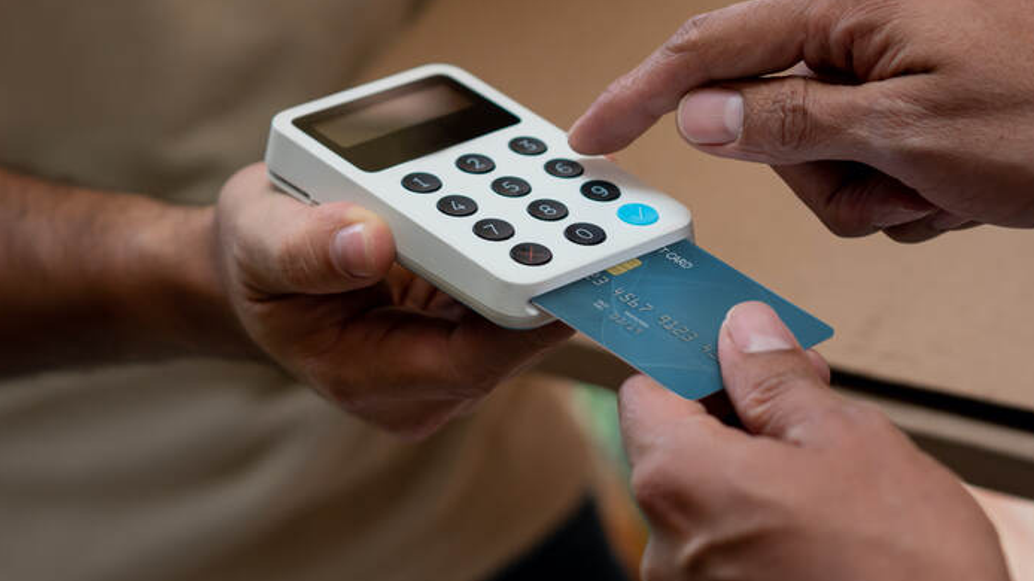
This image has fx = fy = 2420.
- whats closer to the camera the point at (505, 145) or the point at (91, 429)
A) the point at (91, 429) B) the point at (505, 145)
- B) the point at (505, 145)
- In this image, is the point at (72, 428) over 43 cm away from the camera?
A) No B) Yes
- B) Yes
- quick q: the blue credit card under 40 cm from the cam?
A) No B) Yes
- A) No
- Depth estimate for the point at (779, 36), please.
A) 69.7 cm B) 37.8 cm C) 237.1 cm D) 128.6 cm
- A) 69.7 cm
